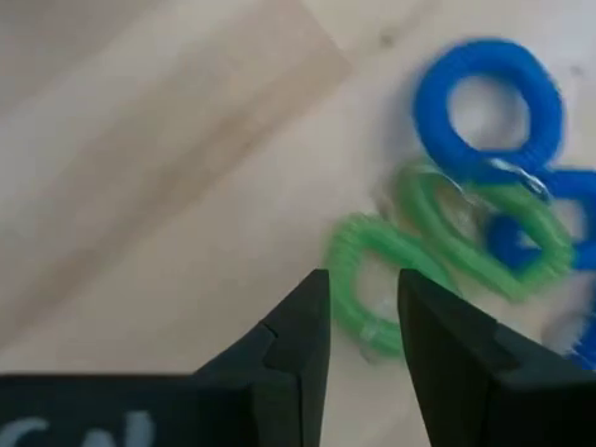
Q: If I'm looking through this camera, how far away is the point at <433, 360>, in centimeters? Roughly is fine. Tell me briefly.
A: The camera sees the point at <433, 360> at a depth of 8 cm.
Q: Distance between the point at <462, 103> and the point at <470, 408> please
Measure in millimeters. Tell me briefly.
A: The 3D distance between the point at <462, 103> and the point at <470, 408> comes to 101 mm.
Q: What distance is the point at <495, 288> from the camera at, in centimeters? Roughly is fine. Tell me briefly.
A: The z-distance from the camera to the point at <495, 288> is 12 cm.
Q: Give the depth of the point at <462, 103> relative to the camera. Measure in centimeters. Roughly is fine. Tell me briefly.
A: The camera sees the point at <462, 103> at a depth of 13 cm.
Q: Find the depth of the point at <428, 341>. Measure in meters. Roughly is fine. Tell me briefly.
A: The point at <428, 341> sits 0.08 m from the camera.
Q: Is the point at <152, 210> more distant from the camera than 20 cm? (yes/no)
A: no
